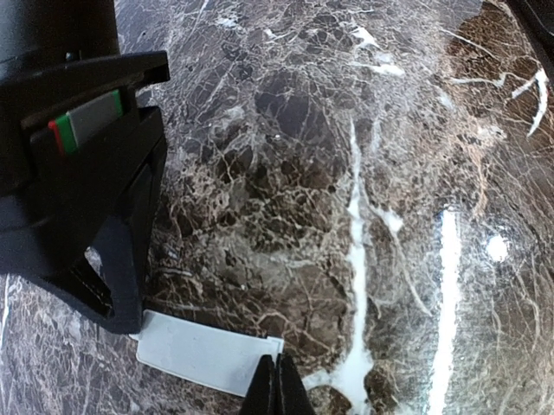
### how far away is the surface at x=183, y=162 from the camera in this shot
The surface at x=183, y=162 has a depth from the camera of 0.136 metres.

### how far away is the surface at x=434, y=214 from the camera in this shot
The surface at x=434, y=214 has a depth from the camera of 0.101 metres.

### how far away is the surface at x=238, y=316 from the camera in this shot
The surface at x=238, y=316 has a depth from the camera of 0.107 metres.

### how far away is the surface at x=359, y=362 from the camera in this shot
The surface at x=359, y=362 has a depth from the camera of 0.091 metres.

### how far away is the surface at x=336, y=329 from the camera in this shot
The surface at x=336, y=329 has a depth from the camera of 0.097 metres.

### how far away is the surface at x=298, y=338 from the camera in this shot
The surface at x=298, y=338 has a depth from the camera of 0.099 metres.

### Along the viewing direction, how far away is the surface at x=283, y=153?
Measured from the camera, the surface at x=283, y=153 is 0.125 metres away.

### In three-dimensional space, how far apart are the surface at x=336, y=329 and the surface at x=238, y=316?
As the crow flies, the surface at x=336, y=329 to the surface at x=238, y=316 is 0.036 metres.

